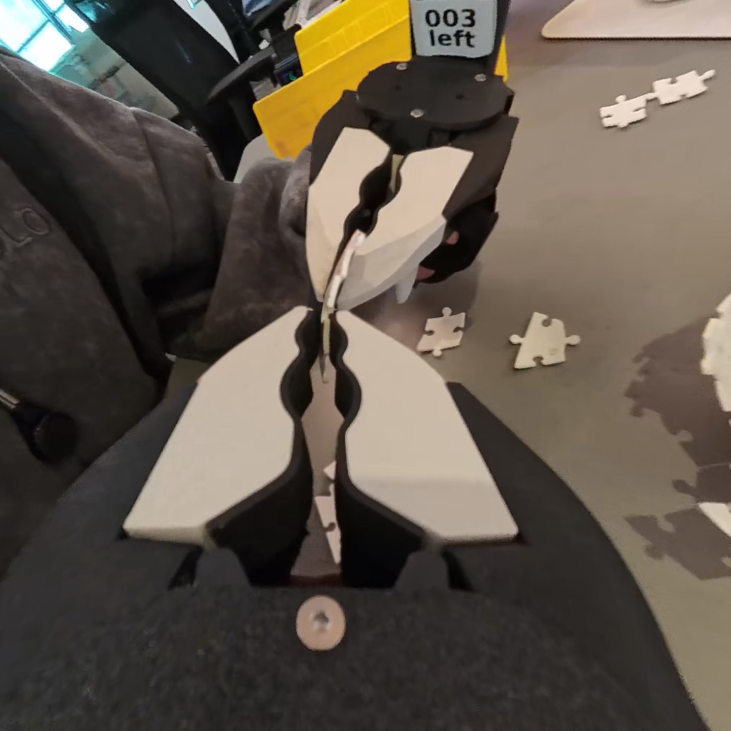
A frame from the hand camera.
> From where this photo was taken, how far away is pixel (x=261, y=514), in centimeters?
That's 6.6 centimeters.
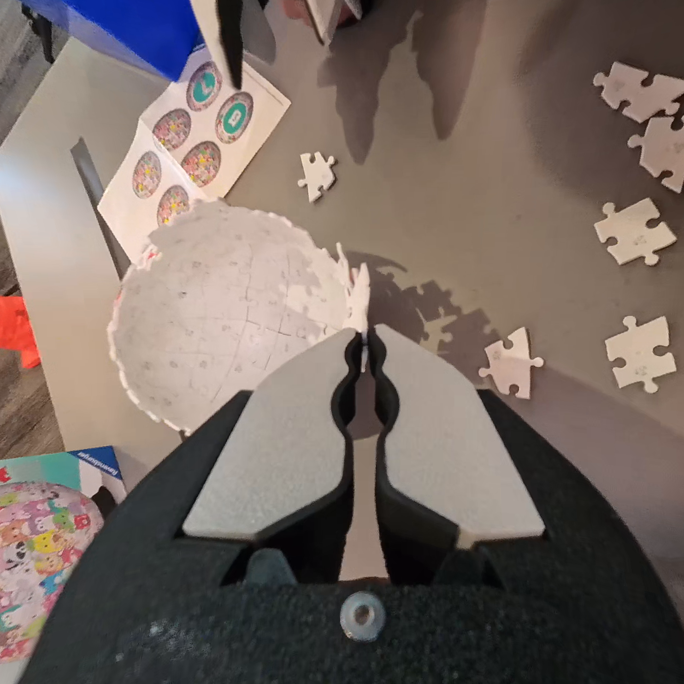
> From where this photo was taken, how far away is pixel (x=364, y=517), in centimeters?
That's 24.3 centimeters.
